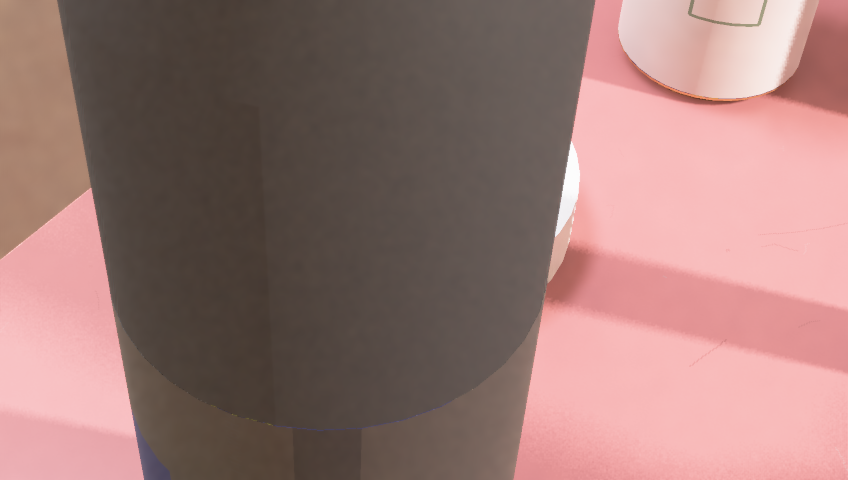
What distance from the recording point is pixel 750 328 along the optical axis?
475 mm

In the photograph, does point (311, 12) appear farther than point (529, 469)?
No

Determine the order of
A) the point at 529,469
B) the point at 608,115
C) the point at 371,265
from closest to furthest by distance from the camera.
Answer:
the point at 371,265 → the point at 529,469 → the point at 608,115

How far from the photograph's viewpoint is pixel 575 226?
1.651ft

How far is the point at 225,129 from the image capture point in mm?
201

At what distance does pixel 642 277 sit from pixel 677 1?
4.25 inches

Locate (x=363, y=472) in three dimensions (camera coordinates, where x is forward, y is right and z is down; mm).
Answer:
(265, -11, 44)

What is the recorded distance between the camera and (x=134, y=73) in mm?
203

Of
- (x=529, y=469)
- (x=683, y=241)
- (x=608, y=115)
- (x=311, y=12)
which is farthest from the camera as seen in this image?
(x=608, y=115)

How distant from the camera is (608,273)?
19.25 inches

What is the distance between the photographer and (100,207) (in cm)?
24.4

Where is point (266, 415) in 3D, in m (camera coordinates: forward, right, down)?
(0.252, -0.028, 0.031)

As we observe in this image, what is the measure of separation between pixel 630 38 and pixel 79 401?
10.07 inches

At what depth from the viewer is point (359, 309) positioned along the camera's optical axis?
229 mm

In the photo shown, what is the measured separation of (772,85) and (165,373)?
353mm

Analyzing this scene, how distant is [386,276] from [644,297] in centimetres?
27.1

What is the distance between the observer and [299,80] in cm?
19.5

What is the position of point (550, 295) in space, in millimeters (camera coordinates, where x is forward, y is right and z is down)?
(481, 43, 19)

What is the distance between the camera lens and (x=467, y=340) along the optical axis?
24.8cm

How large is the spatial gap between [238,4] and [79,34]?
3.2cm

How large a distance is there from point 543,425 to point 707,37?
0.17 m
